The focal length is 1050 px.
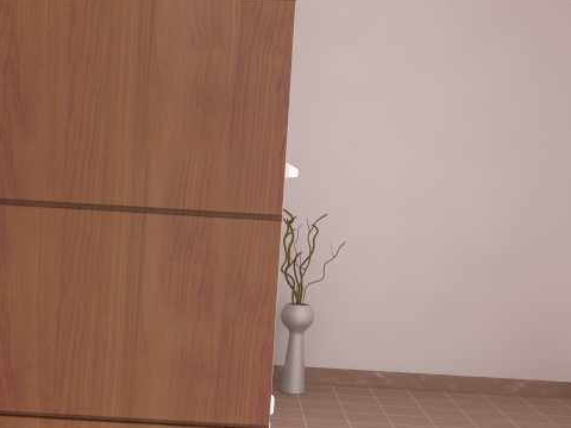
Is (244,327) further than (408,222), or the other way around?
(408,222)

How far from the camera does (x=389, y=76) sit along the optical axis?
6.69 meters

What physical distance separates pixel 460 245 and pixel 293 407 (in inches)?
63.4

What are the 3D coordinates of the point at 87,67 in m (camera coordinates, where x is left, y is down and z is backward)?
(0.36, -0.27, -1.94)

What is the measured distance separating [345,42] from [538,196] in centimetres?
155

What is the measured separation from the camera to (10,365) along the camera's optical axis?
1953 mm

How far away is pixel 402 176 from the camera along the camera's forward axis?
6.71m

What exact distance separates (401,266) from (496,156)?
910 millimetres

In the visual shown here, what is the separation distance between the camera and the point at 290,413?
18.9 ft

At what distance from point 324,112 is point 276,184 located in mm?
4759

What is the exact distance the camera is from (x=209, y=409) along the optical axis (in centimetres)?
197

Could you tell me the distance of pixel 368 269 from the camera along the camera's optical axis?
22.1 feet

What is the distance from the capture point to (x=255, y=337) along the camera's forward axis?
197cm

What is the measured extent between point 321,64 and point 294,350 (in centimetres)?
179

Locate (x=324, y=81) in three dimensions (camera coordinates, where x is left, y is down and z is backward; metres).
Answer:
(-0.24, -0.82, -6.68)

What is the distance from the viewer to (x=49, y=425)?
1.96m

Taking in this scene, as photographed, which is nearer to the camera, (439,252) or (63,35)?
(63,35)

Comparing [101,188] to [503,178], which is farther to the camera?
[503,178]

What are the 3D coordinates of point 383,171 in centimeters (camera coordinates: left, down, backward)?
(-61, -26, -671)

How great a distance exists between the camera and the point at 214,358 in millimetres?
1969

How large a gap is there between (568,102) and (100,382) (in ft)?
17.5
